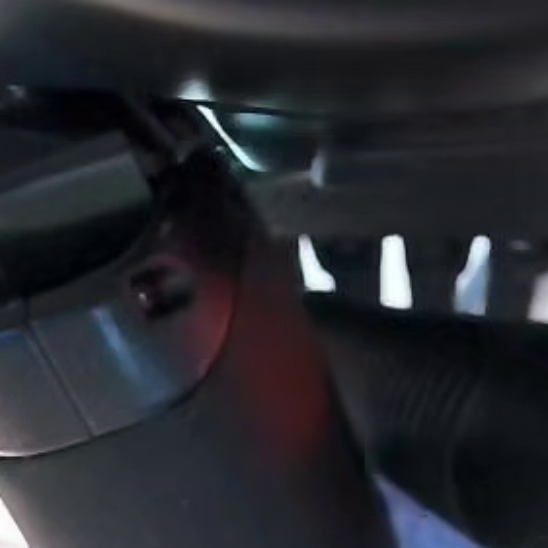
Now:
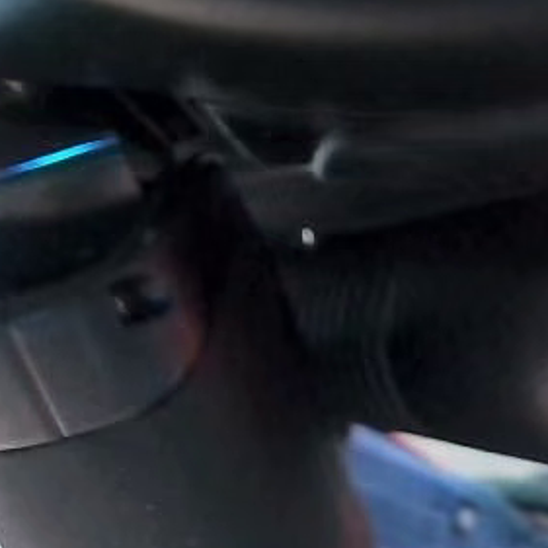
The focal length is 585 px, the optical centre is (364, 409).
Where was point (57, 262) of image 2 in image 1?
on the gripper
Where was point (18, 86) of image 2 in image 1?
on the gripper
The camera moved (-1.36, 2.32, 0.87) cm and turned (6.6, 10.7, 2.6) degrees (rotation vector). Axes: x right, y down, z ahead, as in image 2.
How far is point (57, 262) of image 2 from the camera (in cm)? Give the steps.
Same point in image 1: it moves with the camera, so can't triangulate
Depth ≈ 6.0 cm
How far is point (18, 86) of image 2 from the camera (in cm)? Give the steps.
Same point in image 1: it moves with the camera, so can't triangulate
Depth ≈ 5.6 cm
